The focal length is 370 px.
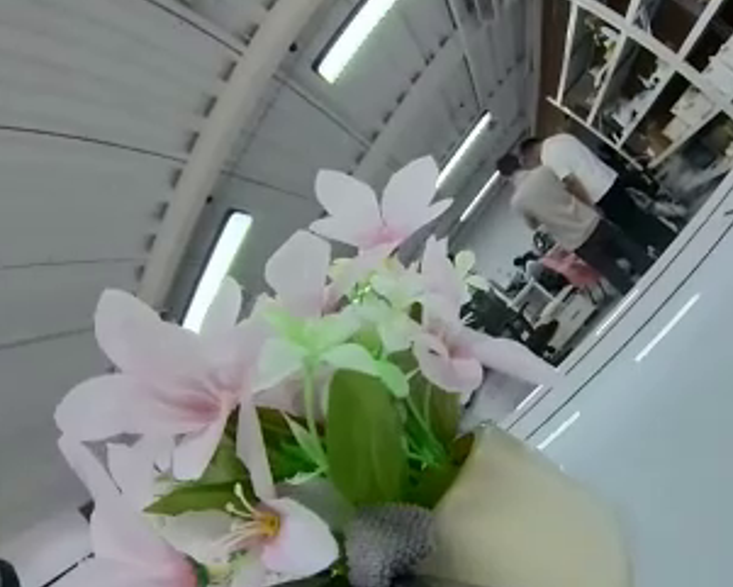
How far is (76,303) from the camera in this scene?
2.189 metres

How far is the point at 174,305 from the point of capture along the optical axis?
121.10 inches

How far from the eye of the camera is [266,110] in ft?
8.688

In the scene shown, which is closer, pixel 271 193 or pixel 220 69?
pixel 220 69

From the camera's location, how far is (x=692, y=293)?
0.791 feet

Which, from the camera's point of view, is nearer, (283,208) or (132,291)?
(132,291)

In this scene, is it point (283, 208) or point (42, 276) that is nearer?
point (42, 276)

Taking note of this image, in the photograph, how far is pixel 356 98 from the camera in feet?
10.991

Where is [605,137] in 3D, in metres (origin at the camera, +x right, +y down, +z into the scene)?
(2.786, -2.009, 4.020)

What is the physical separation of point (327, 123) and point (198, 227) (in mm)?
1430

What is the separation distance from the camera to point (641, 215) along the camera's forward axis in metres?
2.882

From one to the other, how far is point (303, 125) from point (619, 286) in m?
2.778

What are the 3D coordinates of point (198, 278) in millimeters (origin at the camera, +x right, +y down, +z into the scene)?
(-1220, -144, 2621)

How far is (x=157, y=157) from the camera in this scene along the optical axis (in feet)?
7.053

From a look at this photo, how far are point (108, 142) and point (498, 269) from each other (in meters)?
5.126

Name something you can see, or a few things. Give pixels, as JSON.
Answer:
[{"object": "cream flower pot", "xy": [544, 539]}]

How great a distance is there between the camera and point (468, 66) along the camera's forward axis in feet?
13.919

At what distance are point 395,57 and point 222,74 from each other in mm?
1808
